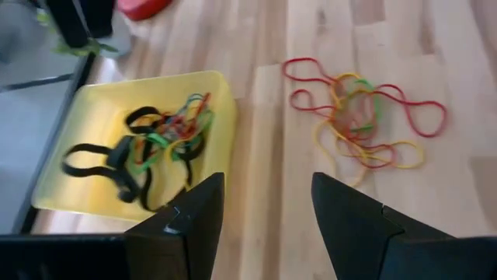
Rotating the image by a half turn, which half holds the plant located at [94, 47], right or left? right
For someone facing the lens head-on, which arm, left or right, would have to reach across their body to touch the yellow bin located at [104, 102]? left
